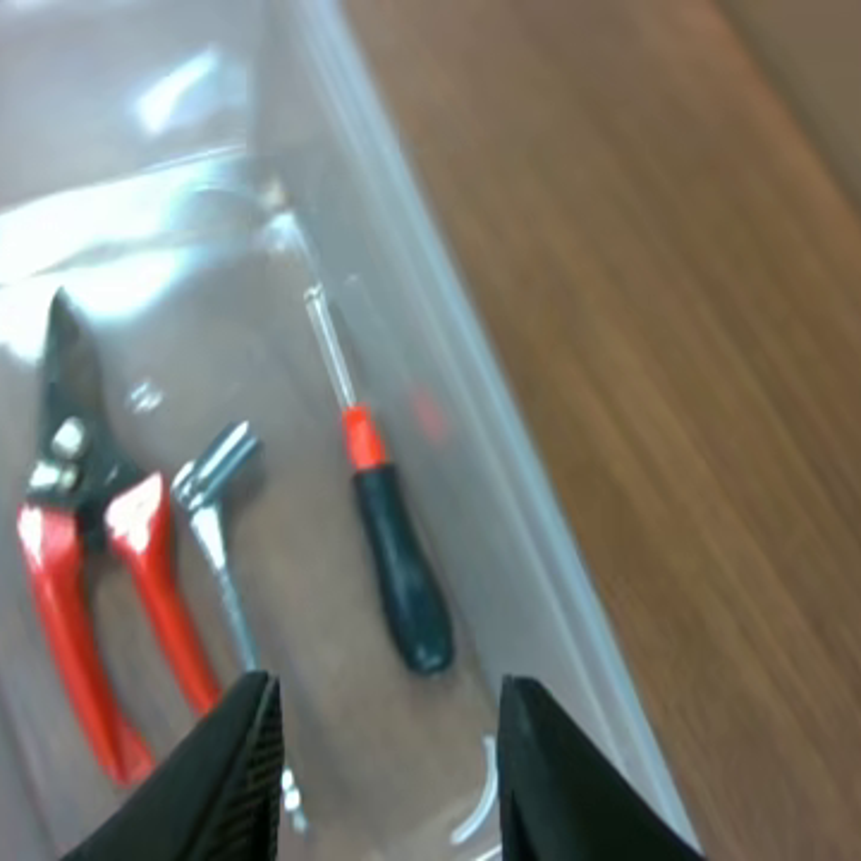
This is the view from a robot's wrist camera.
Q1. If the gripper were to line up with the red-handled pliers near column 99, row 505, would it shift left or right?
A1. Hmm, left.

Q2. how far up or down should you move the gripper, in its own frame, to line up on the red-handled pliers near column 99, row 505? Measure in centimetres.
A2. Move the gripper 6.7cm down.

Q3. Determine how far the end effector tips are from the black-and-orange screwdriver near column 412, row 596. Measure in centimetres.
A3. The black-and-orange screwdriver near column 412, row 596 is 18.1cm away.

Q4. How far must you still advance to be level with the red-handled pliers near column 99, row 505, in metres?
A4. Close to 0.163m.

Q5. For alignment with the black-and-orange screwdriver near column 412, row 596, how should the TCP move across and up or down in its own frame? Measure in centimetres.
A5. Shift 0.6cm right and 9.7cm down.

